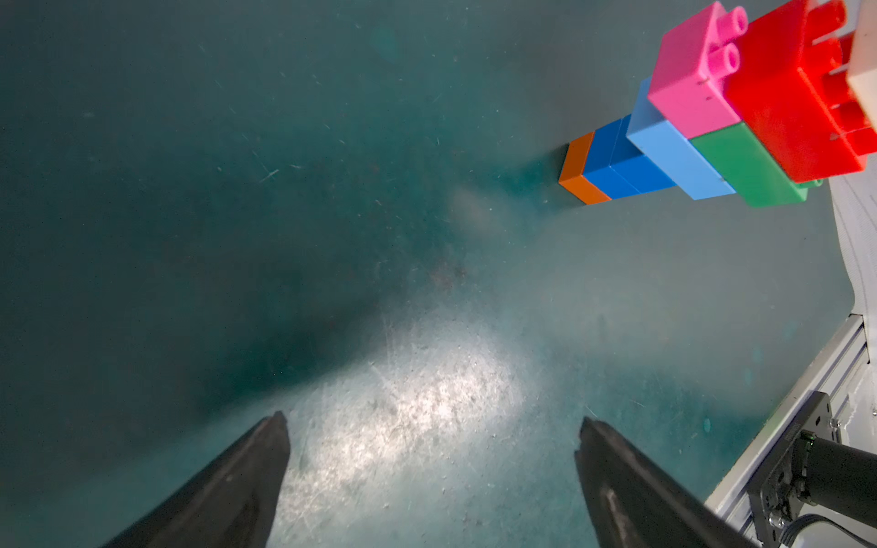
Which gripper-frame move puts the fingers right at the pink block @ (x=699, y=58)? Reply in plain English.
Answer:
Measured from the fingertips in the gripper frame, the pink block @ (x=699, y=58) lies 9.0 cm right, 10.0 cm up and 6.1 cm forward.
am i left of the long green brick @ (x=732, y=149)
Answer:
Yes
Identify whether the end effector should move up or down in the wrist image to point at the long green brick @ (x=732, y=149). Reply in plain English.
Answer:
From the wrist cam's viewpoint, getting the tool on the long green brick @ (x=732, y=149) means going up.
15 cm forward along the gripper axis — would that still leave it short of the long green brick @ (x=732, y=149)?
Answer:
No
